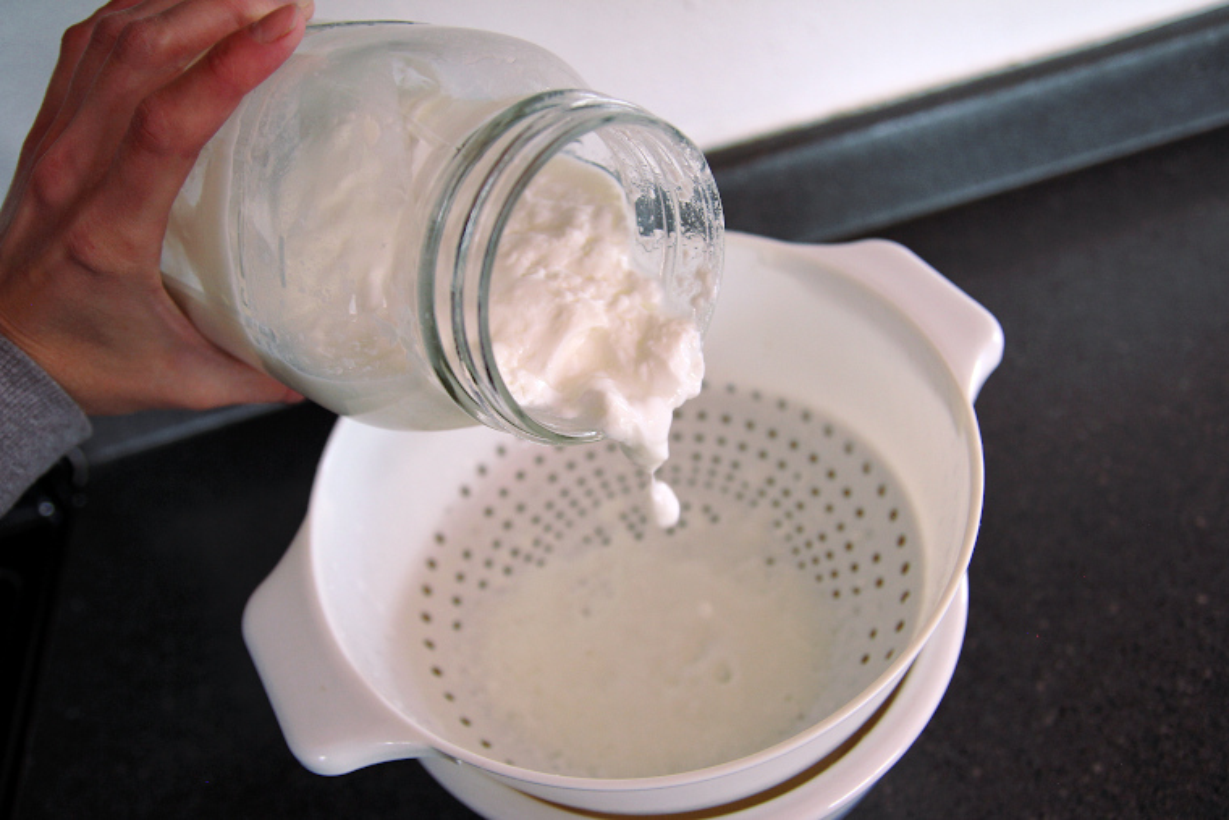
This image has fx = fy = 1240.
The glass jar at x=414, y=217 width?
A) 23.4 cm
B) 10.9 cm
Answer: B
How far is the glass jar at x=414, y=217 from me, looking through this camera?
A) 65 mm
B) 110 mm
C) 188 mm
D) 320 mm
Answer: D
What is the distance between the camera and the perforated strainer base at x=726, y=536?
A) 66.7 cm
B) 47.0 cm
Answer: B
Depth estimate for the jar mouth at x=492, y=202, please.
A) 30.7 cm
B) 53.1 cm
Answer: A
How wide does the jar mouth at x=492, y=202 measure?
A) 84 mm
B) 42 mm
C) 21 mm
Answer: A
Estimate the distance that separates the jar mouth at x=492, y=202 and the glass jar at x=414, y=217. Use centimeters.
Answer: 2.5 cm
